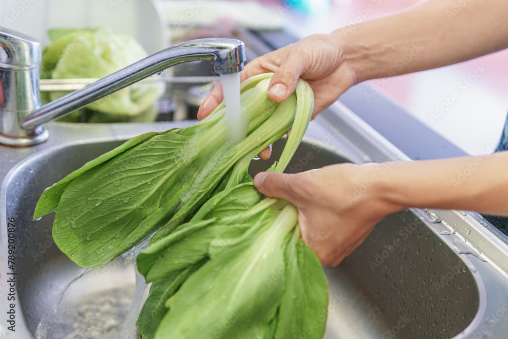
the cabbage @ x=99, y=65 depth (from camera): 73.3 centimetres
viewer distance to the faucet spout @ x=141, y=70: 49.7 centimetres
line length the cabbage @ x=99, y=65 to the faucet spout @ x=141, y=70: 25.9 centimetres
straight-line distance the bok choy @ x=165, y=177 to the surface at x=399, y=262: 25.0 centimetres
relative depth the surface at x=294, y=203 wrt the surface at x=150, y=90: -30.0 centimetres
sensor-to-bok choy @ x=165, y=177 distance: 49.8 centimetres
